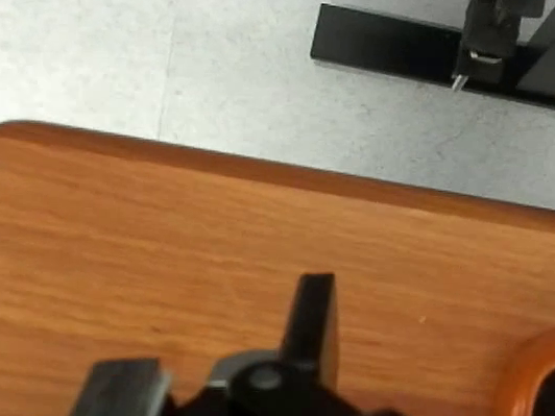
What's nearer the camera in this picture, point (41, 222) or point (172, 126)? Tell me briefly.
Point (41, 222).
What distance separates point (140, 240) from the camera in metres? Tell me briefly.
It's roughly 0.262 meters from the lens.
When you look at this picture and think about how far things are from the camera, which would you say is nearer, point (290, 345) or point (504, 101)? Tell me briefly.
Point (290, 345).
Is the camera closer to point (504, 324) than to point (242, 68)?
Yep
